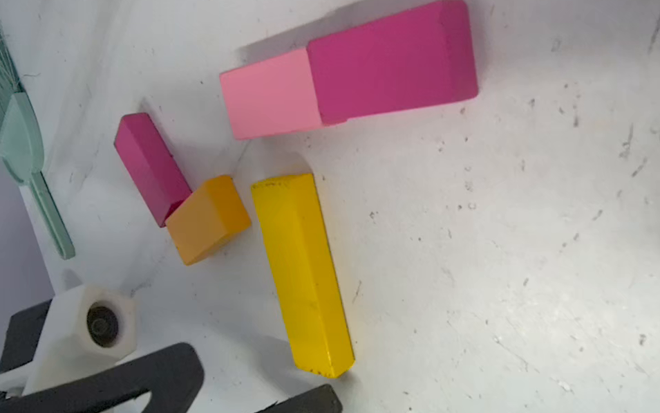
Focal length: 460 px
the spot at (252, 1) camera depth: 21.5 cm.
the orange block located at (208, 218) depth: 26.3 cm.
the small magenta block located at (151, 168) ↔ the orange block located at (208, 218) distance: 5.5 cm.
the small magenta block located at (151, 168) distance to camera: 29.2 cm.
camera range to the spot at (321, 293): 21.9 cm.
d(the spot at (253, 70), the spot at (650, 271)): 16.3 cm.
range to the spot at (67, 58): 37.4 cm.
